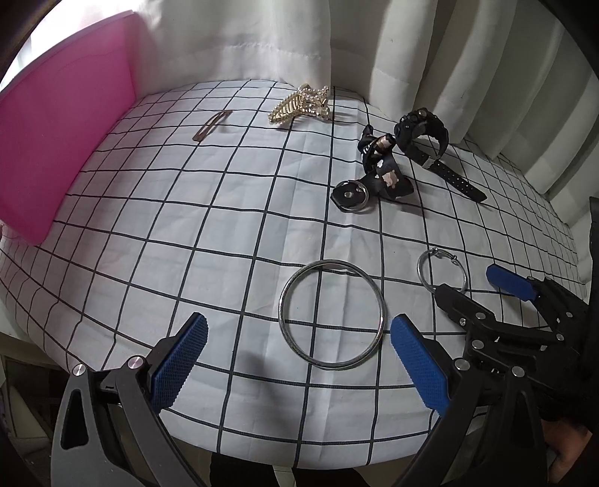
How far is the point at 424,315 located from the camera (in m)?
0.15

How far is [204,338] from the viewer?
102 mm

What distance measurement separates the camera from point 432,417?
0.11 metres

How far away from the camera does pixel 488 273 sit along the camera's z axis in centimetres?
16.1

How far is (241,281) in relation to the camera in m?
0.15

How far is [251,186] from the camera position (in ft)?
0.63

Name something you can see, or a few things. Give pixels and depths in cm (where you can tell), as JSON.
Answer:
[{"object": "brown snap clip", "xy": [211, 124], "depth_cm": 23.5}, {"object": "black patterned bow clip", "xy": [378, 172], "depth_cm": 18.3}, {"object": "pink tub", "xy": [60, 142]}, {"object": "smaller clasped silver bracelet", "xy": [441, 271]}, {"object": "large plain silver bangle", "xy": [331, 313]}, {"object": "black wristwatch", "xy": [427, 135]}]

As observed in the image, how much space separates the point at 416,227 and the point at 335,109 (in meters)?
0.20

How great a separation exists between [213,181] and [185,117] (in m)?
0.14

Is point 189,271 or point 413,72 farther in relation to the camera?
point 413,72

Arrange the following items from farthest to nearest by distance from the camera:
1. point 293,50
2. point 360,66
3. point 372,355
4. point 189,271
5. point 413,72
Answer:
point 360,66 > point 293,50 > point 413,72 > point 189,271 > point 372,355

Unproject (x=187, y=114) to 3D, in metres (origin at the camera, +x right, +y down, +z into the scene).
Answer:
(-0.151, -0.178, 0.244)

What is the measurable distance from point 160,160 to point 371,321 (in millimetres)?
254

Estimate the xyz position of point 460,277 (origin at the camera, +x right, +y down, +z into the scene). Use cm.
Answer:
(13.9, 2.5, 16.4)

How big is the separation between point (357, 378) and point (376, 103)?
321mm

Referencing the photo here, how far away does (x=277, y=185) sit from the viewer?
0.20m

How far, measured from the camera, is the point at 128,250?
15.6 cm

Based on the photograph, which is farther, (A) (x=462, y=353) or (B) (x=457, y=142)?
(B) (x=457, y=142)
